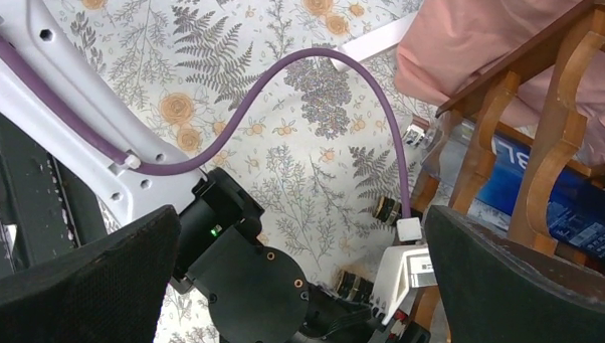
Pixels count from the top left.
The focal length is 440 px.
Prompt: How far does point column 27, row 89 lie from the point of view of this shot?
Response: Approx. 0.210 m

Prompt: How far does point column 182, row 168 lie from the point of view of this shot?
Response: Approx. 0.281 m

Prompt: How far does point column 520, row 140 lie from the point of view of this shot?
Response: Approx. 0.514 m

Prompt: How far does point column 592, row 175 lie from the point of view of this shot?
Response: Approx. 0.548 m

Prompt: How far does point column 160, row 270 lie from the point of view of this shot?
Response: Approx. 0.130 m

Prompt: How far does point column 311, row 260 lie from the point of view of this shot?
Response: Approx. 0.511 m

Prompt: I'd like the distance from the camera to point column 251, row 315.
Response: Approx. 0.256 m

